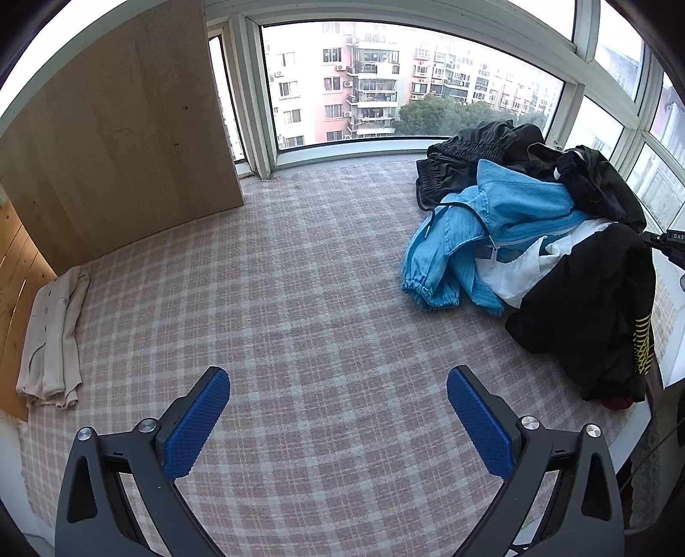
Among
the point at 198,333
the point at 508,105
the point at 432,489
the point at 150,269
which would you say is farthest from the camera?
the point at 508,105

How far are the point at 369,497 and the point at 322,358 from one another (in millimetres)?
163

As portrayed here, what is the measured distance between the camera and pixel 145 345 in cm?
28.8

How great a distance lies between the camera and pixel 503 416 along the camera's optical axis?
2.67 inches

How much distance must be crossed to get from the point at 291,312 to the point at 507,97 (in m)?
0.75

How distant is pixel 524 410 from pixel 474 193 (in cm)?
29.0

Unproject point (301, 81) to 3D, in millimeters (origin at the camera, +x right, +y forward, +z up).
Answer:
(-71, 380, 393)

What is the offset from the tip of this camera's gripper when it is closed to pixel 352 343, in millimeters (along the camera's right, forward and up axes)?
(16, 163, -27)

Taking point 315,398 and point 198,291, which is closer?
point 315,398

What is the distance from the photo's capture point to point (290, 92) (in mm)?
395

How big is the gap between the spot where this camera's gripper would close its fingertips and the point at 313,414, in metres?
0.15

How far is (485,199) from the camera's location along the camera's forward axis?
288 mm

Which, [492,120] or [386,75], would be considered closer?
[386,75]

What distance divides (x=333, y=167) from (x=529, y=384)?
50.6 centimetres

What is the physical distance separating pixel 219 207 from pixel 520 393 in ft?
1.78

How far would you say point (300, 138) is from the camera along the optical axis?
19.15 inches

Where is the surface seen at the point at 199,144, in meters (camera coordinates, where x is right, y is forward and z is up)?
(-0.218, 0.324, 0.227)

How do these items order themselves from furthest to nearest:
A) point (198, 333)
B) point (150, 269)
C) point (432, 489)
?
1. point (150, 269)
2. point (198, 333)
3. point (432, 489)

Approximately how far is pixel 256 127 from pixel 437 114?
0.41 metres

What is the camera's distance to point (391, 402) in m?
0.26

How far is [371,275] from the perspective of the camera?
0.34 metres

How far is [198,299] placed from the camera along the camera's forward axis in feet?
1.08

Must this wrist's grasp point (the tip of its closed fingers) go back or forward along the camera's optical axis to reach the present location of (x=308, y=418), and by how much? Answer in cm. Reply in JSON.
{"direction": "forward", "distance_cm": 11.7}

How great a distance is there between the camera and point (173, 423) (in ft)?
0.21

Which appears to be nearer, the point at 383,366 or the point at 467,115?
the point at 383,366

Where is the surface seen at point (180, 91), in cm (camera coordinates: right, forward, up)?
(-23.0, 24.7, 28.8)

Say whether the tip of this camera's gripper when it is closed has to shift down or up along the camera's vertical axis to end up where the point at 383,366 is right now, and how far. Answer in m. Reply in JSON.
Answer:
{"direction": "down", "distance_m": 0.049}
